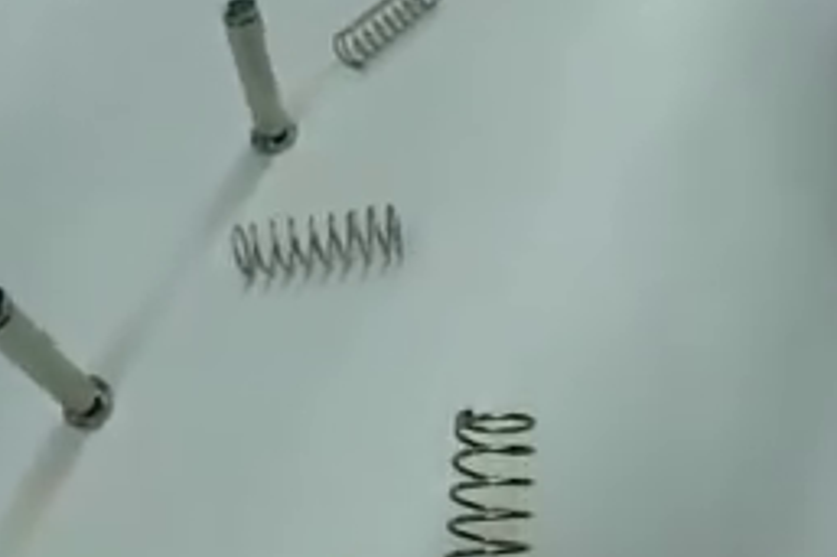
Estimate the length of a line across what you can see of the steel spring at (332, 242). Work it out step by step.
True size: about 5.4 cm
Opposite edges: (236, 254), (401, 234)
Size in the image = sqrt((401 - 236)^2 + (254 - 234)^2) = 166 px
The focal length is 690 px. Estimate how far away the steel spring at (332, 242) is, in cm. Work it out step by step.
Depth = focal length * true size / size in the image = 690 * 5.4 / 166 = 22.4 cm
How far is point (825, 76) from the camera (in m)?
0.268
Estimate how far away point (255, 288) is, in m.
0.203
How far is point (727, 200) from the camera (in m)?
0.228
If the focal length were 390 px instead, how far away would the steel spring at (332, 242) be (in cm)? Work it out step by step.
Depth = focal length * true size / size in the image = 390 * 5.4 / 166 = 12.7 cm
